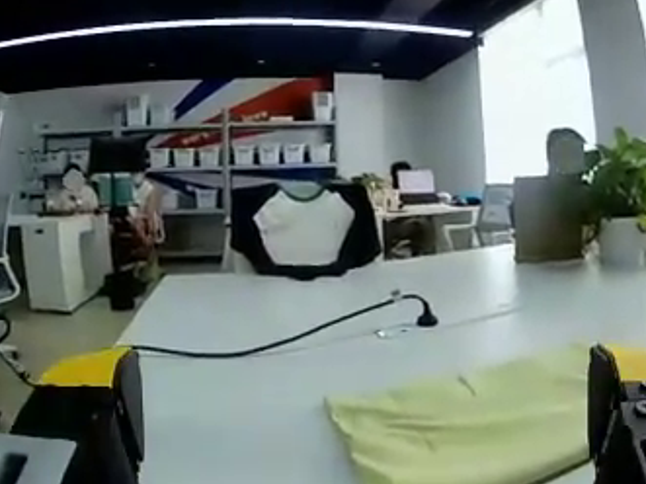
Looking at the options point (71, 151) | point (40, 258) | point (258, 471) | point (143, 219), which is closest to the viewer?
point (258, 471)

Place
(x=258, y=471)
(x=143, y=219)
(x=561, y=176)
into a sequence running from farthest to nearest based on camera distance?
1. (x=143, y=219)
2. (x=561, y=176)
3. (x=258, y=471)

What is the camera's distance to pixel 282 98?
17.442 feet

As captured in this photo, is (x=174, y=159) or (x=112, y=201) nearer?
(x=112, y=201)

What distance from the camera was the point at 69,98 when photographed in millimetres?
4784

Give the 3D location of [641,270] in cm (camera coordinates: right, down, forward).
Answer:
(77.7, 10.8, 79.2)

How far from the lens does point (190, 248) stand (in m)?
5.184

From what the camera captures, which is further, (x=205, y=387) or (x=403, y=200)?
(x=403, y=200)

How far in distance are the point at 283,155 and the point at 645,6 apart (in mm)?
4373

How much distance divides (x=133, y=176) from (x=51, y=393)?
13.435 feet

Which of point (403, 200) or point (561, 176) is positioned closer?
point (561, 176)

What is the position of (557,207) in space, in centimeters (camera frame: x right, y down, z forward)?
(66.0, -7.8, 102.2)

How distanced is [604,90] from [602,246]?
7.510 feet

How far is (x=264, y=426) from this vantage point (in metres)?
0.412

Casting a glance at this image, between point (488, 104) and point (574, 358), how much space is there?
14.065ft

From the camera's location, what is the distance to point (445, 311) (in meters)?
0.760

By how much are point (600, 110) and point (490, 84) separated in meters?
1.725

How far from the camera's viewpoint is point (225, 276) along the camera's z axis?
3.829ft

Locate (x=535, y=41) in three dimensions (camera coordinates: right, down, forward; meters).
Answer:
(2.008, -1.850, 3.149)

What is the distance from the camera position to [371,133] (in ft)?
17.681

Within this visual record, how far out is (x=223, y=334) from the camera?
696 millimetres

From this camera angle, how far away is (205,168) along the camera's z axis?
512.6 cm

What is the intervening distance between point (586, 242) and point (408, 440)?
3.197ft
